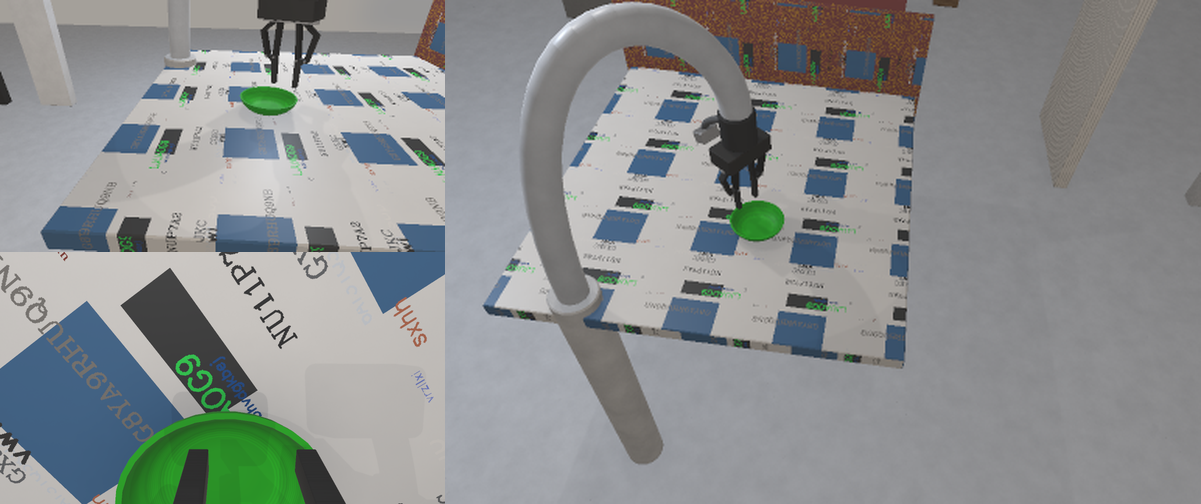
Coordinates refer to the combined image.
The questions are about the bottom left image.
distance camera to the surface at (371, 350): 0.166 metres
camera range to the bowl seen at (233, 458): 0.180 metres
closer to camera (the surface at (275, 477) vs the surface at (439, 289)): the surface at (439, 289)
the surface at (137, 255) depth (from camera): 0.149 metres
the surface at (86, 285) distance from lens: 0.152 metres
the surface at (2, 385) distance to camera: 0.168 metres
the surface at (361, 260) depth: 0.152 metres
